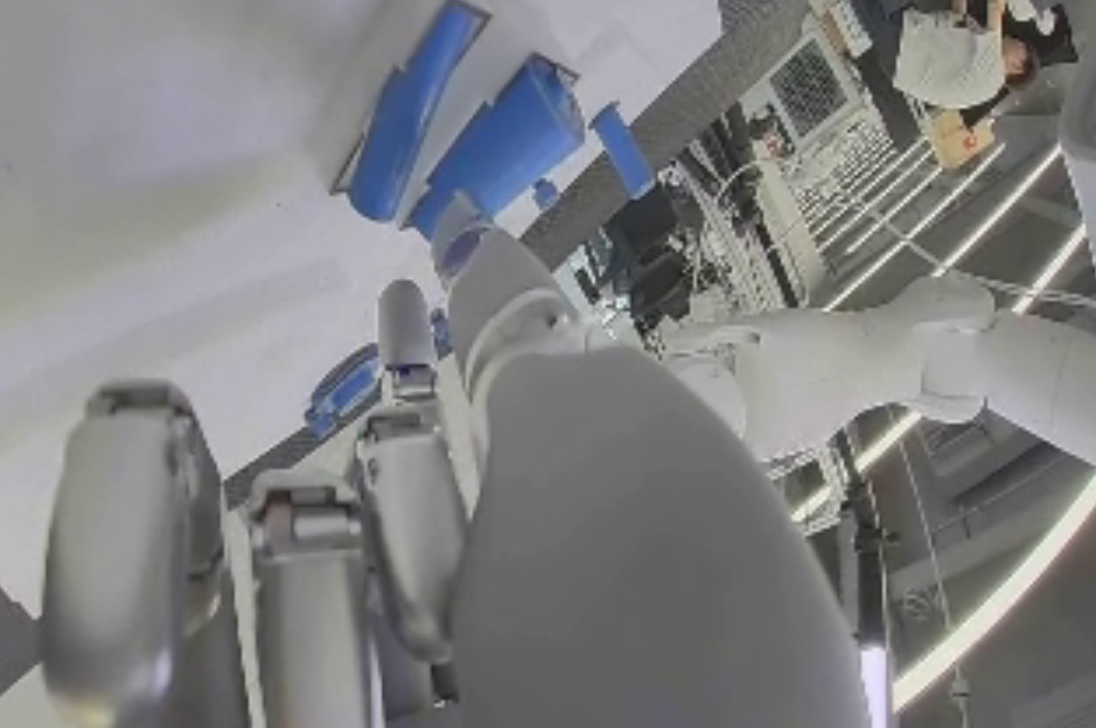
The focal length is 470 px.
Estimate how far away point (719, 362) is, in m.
0.38
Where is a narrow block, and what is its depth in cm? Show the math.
Pixel: (411, 106)
Endpoints: (360, 214), (459, 1)
Apparent size = sqrt((459 - 360)**2 + (214 - 1)**2) = 235 px
Real size ~ 5.5 cm
Distance from the camera = focal length * real size / apparent size = 470 * 5.5 / 235 = 11.0 cm
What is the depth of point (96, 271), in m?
0.09
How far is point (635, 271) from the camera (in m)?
1.63
